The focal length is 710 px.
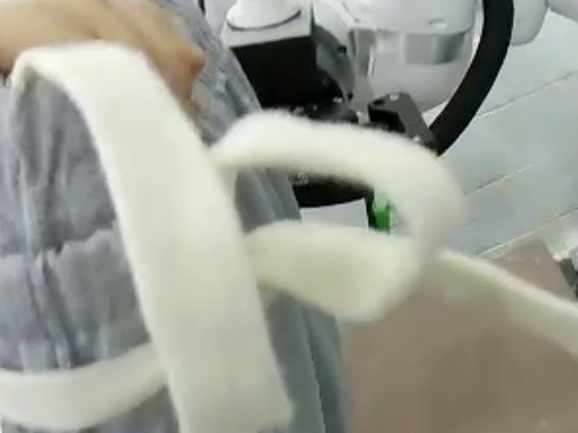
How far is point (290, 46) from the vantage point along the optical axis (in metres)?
0.353

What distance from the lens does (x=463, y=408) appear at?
0.712 meters

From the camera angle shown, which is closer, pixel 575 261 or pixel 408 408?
pixel 408 408

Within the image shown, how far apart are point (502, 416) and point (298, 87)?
46.1cm

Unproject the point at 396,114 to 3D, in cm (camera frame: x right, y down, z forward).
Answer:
(5.4, -5.2, 35.3)

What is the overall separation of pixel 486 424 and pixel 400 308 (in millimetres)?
249

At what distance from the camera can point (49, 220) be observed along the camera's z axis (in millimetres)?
98

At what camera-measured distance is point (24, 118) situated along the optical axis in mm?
95

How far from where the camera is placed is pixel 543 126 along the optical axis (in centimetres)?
183.2

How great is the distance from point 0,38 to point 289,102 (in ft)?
0.780

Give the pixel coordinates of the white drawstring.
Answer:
(189,351)

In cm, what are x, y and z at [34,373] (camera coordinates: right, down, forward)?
(-3.8, 2.3, 9.9)

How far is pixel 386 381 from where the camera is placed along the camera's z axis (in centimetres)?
80.8

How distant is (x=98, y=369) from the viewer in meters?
0.100

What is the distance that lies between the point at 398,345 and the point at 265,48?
1.880 feet

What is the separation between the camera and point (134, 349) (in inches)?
4.00
